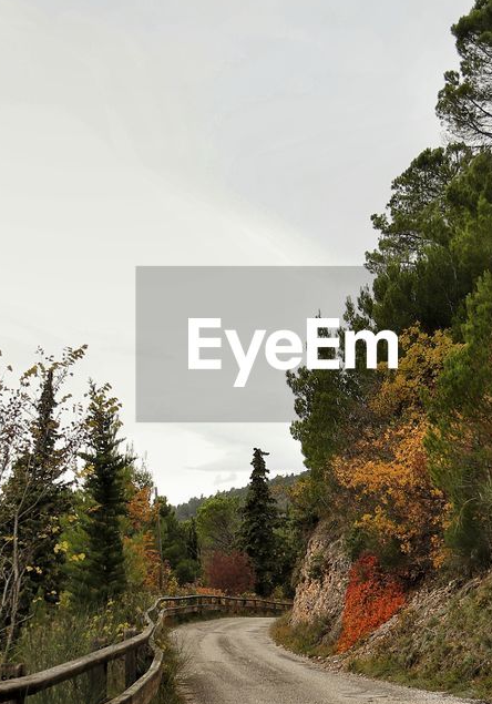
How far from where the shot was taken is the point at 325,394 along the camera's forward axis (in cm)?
3337

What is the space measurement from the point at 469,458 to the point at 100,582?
67.2 feet

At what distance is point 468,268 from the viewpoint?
28.3m

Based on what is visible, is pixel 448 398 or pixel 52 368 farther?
pixel 448 398

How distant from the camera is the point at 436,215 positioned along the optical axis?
3193 cm

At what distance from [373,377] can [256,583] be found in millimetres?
37439

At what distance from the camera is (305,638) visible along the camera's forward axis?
98.7 feet

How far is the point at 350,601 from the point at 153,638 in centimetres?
1191

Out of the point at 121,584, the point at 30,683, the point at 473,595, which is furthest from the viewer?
the point at 121,584

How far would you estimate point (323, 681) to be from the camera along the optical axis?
16.3 meters

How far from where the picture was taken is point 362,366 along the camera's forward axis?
32538 millimetres

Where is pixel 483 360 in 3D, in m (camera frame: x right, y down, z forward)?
(5.84, 0.22, 19.78)

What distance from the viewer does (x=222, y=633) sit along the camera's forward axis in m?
34.0

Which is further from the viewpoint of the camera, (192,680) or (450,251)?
(450,251)

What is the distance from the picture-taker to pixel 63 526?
16.2 metres

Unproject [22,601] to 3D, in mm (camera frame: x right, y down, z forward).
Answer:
(-4995, 5608, 18725)

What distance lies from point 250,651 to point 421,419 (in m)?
8.90

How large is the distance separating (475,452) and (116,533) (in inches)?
824

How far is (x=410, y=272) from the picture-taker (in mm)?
30737

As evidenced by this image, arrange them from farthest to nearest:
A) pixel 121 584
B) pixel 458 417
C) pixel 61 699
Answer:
pixel 121 584, pixel 458 417, pixel 61 699

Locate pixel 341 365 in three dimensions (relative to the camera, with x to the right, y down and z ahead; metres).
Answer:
(3.99, 0.55, 33.60)

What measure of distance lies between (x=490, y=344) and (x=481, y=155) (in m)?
12.5

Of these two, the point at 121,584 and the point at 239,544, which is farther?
the point at 239,544
